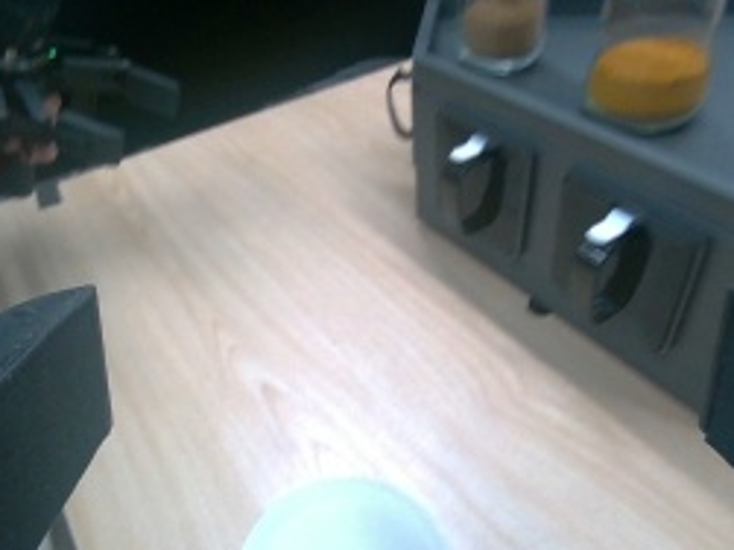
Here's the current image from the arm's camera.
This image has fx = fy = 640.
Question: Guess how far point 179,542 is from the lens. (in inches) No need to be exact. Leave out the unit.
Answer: 13

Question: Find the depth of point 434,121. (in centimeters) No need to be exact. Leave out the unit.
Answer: 45

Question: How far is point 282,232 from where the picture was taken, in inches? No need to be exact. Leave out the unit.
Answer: 21

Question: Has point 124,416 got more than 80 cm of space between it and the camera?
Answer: no

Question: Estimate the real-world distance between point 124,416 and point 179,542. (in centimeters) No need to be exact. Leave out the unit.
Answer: 10

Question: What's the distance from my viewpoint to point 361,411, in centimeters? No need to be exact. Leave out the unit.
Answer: 40

